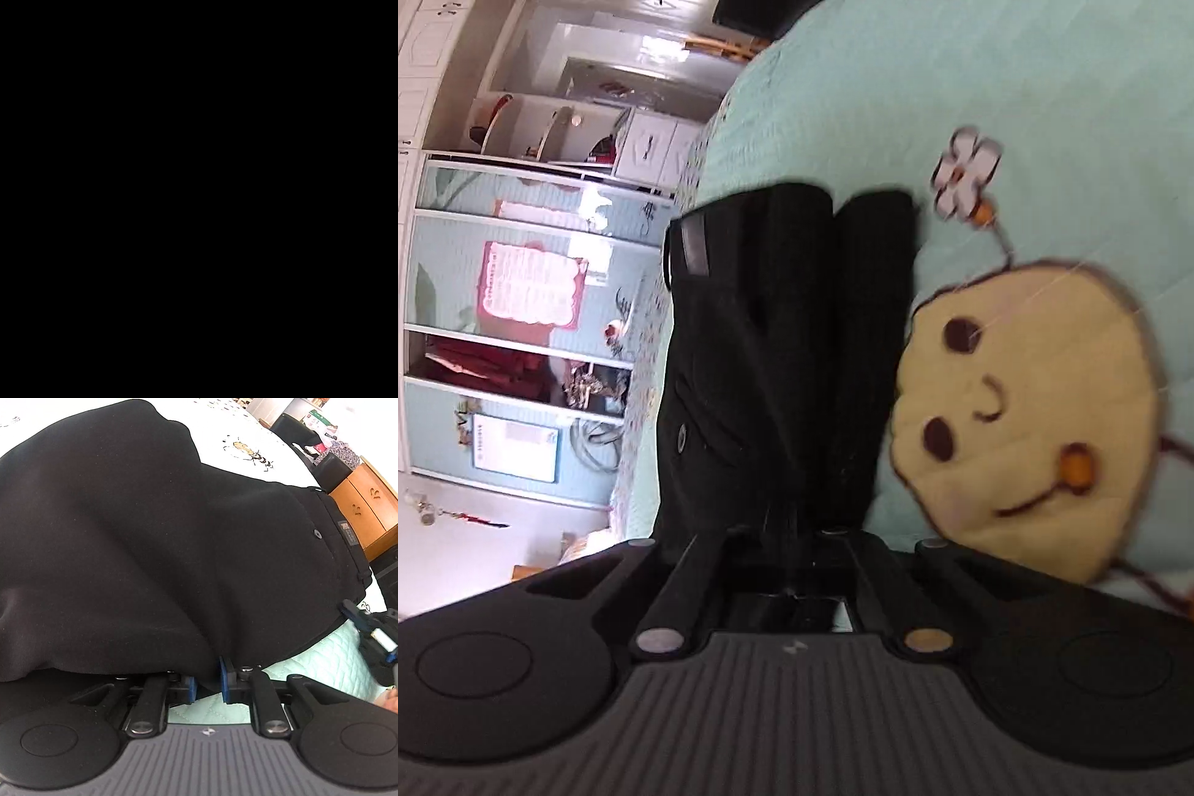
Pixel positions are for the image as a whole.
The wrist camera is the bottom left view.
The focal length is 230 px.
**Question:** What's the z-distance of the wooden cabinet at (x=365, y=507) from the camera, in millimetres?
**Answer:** About 852 mm.

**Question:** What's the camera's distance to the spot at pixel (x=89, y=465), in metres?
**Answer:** It's about 0.096 m away.

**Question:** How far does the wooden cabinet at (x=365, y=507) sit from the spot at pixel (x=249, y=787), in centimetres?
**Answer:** About 125.7 cm apart.

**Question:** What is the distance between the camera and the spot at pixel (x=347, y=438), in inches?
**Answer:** The depth is 49.5 in.

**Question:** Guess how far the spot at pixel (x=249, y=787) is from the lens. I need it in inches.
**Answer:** Looks like 1.6 in.

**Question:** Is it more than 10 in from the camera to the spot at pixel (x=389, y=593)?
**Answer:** yes

